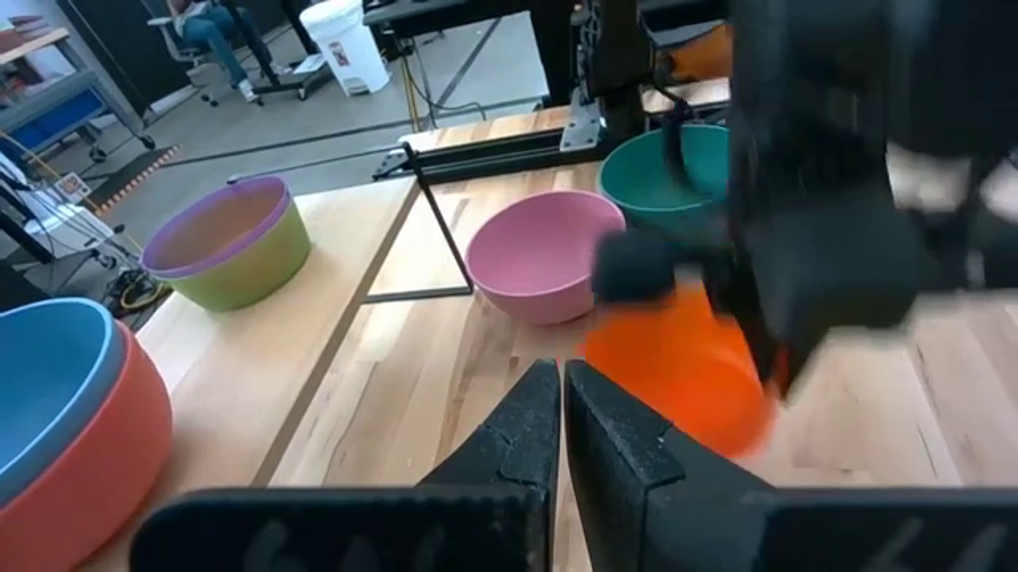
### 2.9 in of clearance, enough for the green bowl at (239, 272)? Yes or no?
No

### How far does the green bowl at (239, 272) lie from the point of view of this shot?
Around 36.8 cm

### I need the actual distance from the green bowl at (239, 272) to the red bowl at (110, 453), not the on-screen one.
Around 16.4 cm

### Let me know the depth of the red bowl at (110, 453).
Around 22.9 cm

